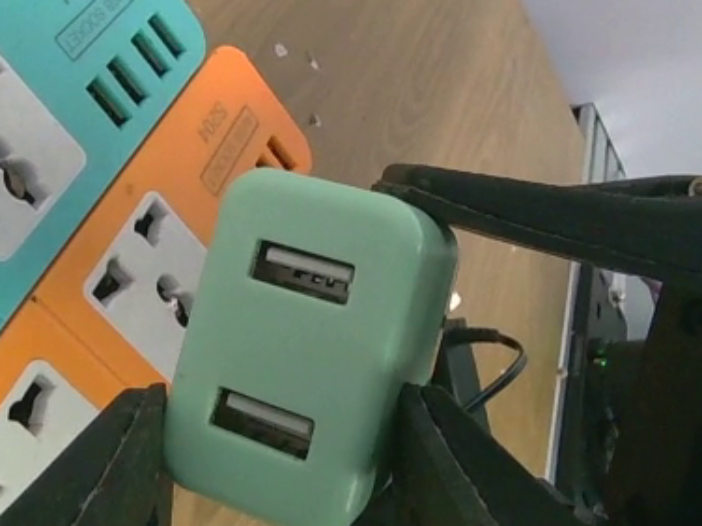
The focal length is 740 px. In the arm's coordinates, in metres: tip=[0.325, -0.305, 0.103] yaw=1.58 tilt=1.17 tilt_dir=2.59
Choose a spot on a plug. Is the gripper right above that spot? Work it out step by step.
Plug: at (325, 284)
Going straight down, the gripper lands at: (281, 432)
Error right in the image ≈ -0.009 m (as if seen from straight overhead; perspective puts the point's pixel right of the landing spot)
Error up in the image ≈ 0.015 m
Image right, in the arm's axes = (cos(yaw), sin(yaw)) = (cos(1.58), sin(1.58)) = (-0.009, 1.000)
Image up, in the arm's axes = (-sin(yaw), cos(yaw)) = (-1.000, -0.009)
Move = error right * image right + error up * image up = -0.009 * (-0.009, 1.000) + 0.015 * (-1.000, -0.009) = (-0.015, -0.009) m
Goal = tip + move = (0.325, -0.305) + (-0.015, -0.009) = (0.310, -0.314) m
Length of the move = sqrt((-0.015)^2 + (-0.009)^2) = 0.017 m
Lined up (within 0.02 m)? 0.017 < 0.02, so yes
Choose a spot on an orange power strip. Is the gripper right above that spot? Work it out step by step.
Orange power strip: at (226, 125)
Going straight down, the gripper lands at: (281, 432)
Error right in the image ≈ 0.050 m (as if seen from straight overhead; perspective puts the point's pixel left of the landing spot)
Error up in the image ≈ 0.088 m
Image right, in the arm's axes = (cos(yaw), sin(yaw)) = (cos(1.58), sin(1.58)) = (-0.009, 1.000)
Image up, in the arm's axes = (-sin(yaw), cos(yaw)) = (-1.000, -0.009)
Move = error right * image right + error up * image up = 0.050 * (-0.009, 1.000) + 0.088 * (-1.000, -0.009) = (-0.088, 0.049) m
Goal = tip + move = (0.325, -0.305) + (-0.088, 0.049) = (0.237, -0.256) m
Length of the move = sqrt((-0.088)^2 + 0.049^2) = 0.101 m
Lined up (within 0.02 m)? 0.101 >= 0.02, so no
